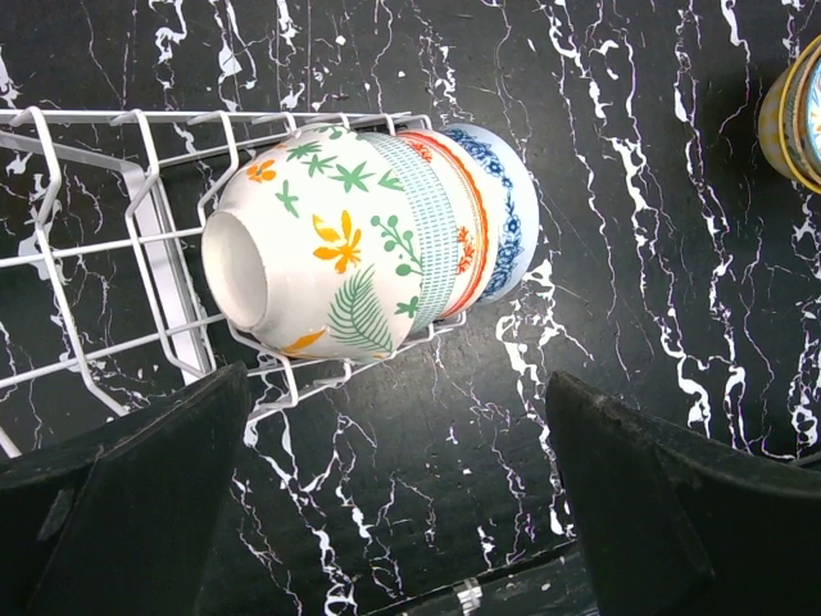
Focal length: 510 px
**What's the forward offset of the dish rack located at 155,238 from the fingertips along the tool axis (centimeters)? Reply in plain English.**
The remaining forward travel before the fingers are even with the dish rack located at 155,238 is 10.2 centimeters.

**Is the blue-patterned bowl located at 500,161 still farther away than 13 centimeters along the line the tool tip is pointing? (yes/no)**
Yes

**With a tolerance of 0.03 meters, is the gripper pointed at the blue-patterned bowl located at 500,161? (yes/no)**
No

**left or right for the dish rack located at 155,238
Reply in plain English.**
For alignment with the dish rack located at 155,238, the direction of travel is left.

